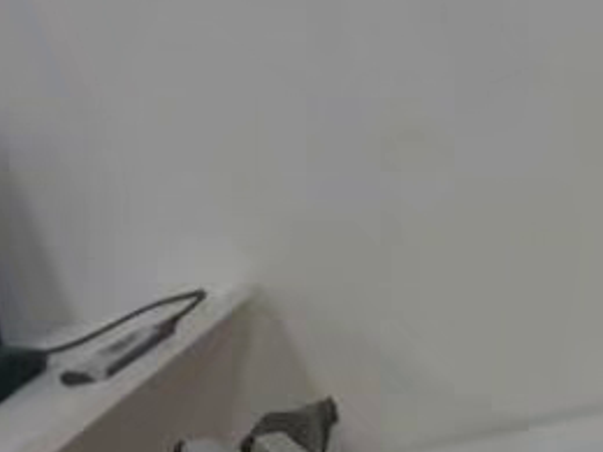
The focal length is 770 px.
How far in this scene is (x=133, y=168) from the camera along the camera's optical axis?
784mm

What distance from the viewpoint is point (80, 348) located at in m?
0.673

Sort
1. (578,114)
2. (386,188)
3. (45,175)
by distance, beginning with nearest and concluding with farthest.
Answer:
(578,114), (386,188), (45,175)

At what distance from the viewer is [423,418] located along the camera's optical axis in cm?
71.1

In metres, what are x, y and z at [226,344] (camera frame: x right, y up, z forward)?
(-0.070, -0.116, 0.777)

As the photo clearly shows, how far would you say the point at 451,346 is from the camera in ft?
2.267

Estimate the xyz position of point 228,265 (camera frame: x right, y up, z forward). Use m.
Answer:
(-0.066, -0.038, 0.762)

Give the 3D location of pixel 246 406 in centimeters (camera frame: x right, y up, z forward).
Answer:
(-5.0, -17.9, 78.0)

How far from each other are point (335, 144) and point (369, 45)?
94 mm

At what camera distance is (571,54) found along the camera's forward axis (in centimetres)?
61.7

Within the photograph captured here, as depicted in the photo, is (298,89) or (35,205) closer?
(298,89)

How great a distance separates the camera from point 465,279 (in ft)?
2.223

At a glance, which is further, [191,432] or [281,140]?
[191,432]

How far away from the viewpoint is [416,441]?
71.6 cm

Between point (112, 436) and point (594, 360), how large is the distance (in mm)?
502

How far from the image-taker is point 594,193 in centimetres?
62.5

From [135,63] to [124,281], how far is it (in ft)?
0.698

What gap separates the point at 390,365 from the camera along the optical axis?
71.6 centimetres

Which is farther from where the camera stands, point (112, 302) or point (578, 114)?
point (112, 302)

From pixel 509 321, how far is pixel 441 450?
139mm

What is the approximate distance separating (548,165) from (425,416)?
261 mm

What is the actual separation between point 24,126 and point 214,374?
308 millimetres

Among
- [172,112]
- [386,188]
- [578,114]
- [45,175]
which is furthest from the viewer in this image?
[45,175]
